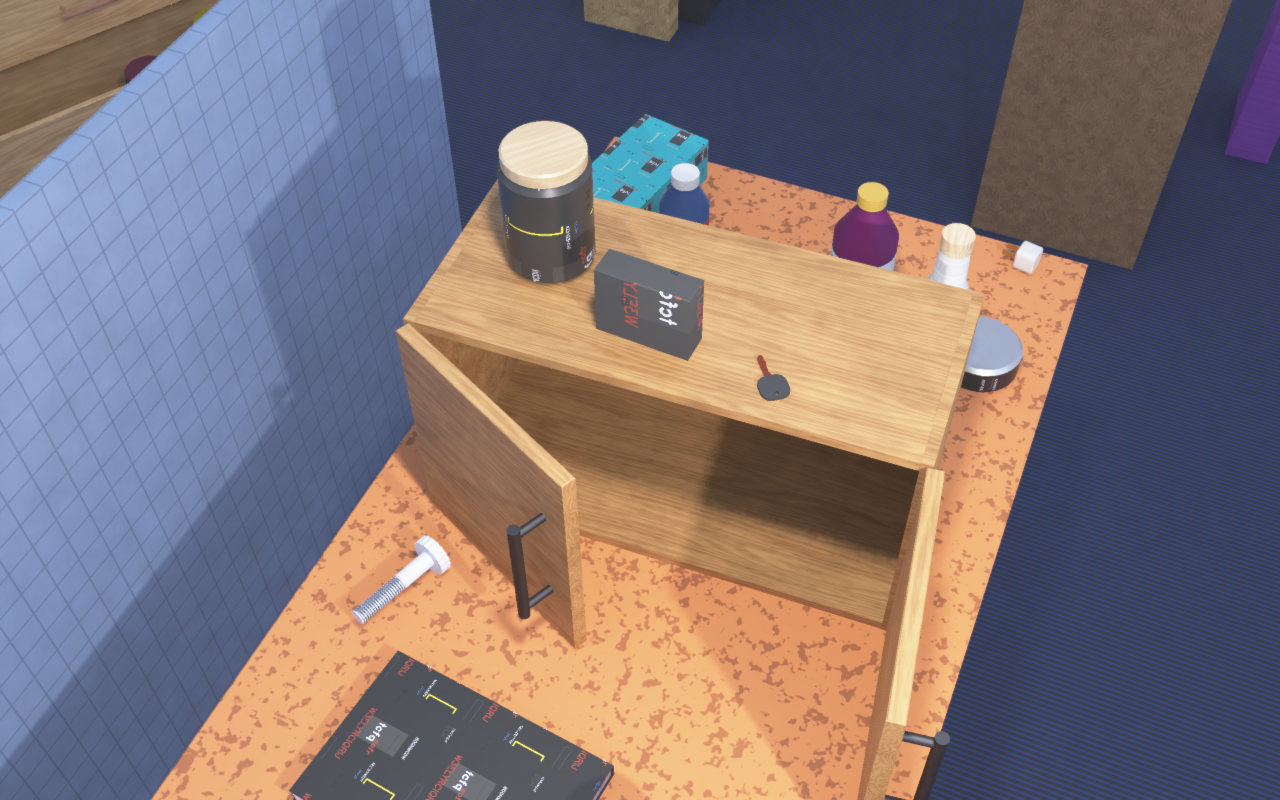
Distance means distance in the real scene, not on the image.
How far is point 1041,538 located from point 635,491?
4.309 feet

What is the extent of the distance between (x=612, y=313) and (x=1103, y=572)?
5.069 feet

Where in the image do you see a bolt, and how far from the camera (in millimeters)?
[405,577], 1254 millimeters

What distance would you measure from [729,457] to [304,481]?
66.1cm

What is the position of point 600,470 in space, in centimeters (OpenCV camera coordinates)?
(-3.9, 7.0, 135.3)

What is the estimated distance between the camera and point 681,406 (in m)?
1.41

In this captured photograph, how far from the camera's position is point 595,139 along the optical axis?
3158 millimetres

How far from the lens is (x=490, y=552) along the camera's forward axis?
4.184 feet

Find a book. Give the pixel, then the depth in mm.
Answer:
(444,748), 1151 mm

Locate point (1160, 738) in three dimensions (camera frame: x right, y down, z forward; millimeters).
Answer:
(829, 539, 2173)

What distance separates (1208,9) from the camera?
94.40 inches

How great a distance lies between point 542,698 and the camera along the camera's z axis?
1.20 m

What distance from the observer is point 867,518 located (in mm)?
1313

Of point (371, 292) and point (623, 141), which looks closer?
point (623, 141)

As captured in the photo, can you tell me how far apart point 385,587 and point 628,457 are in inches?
10.82

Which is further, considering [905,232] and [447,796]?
[905,232]

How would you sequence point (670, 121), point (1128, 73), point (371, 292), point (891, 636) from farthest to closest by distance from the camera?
point (670, 121) > point (1128, 73) > point (371, 292) > point (891, 636)

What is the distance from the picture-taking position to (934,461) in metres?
1.06

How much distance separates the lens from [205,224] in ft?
4.59
